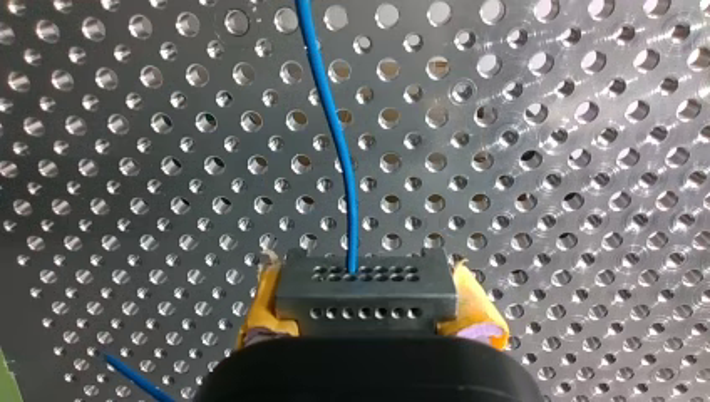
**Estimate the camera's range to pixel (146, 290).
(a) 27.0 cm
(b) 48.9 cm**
a

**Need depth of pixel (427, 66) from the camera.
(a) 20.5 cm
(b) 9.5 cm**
a

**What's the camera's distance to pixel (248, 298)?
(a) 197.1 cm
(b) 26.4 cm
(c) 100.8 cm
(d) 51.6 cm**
b

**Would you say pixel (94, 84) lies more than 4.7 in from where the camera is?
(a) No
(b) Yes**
b

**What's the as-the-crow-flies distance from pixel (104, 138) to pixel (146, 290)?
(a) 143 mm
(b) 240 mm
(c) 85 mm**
c

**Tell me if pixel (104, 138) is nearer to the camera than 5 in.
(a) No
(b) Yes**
a

